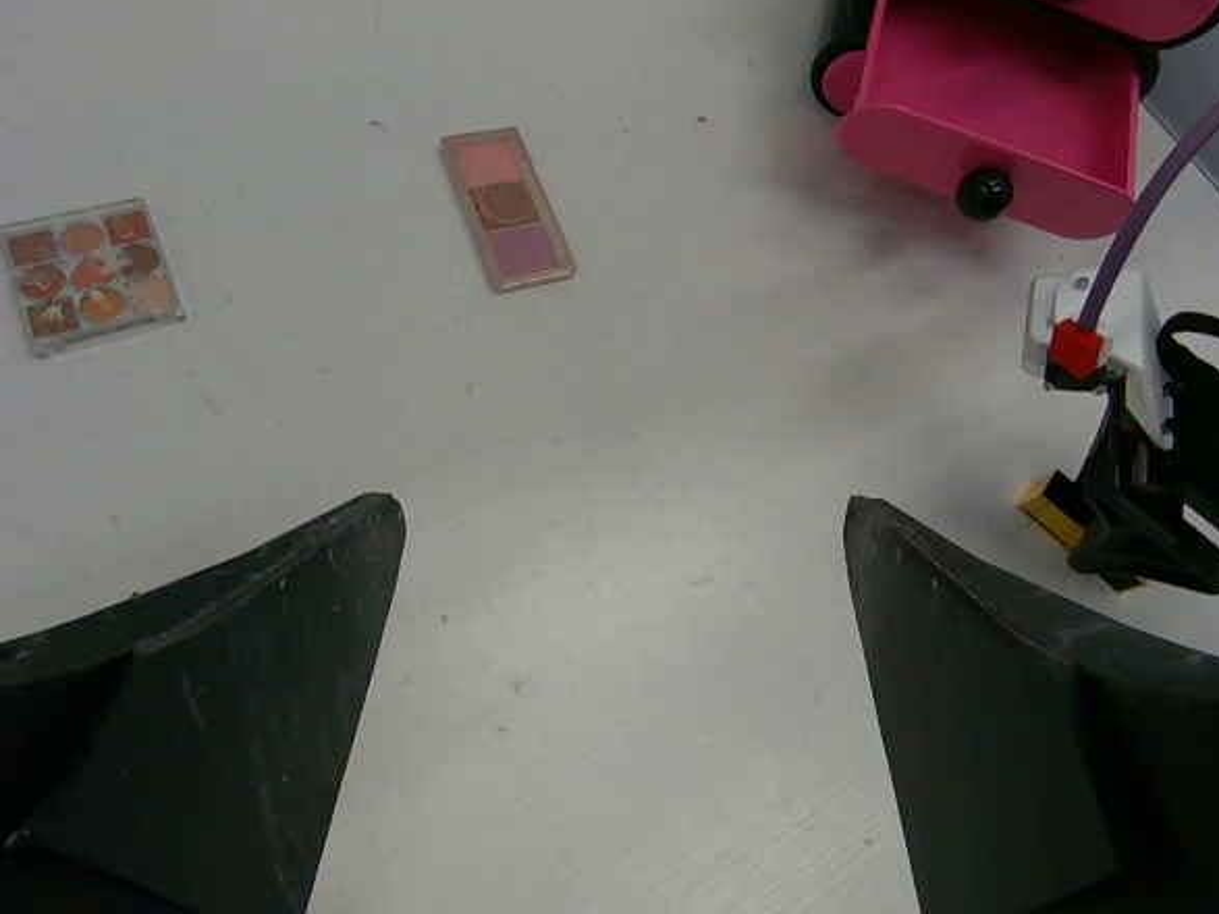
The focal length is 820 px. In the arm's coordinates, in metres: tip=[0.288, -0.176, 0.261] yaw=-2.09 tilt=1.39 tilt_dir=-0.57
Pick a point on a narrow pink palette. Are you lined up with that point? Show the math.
Narrow pink palette: at (524, 248)
Where the gripper would land if lowered straight down: (503, 716)
Offset right in the picture ≈ -0.012 m, ignoring height (the point only appears right of the landing spot because of the viewpoint)
Offset up in the picture ≈ 0.247 m
Picture right, in the arm's axes = (cos(yaw), sin(yaw)) = (cos(-2.09), sin(-2.09)) = (-0.496, -0.868)
Picture up, in the arm's axes = (-sin(yaw), cos(yaw)) = (0.868, -0.496)
Move = offset right · picture right + offset up · picture up = -0.012 · (-0.496, -0.868) + 0.247 · (0.868, -0.496) = (0.220, -0.112) m
New position = tip + move = (0.288, -0.176) + (0.220, -0.112) = (0.508, -0.288) m
Distance to move = √(0.220² + (-0.112)²) = 0.247 m
Lined up (within 0.02 m)? 0.247 ≥ 0.02, so no
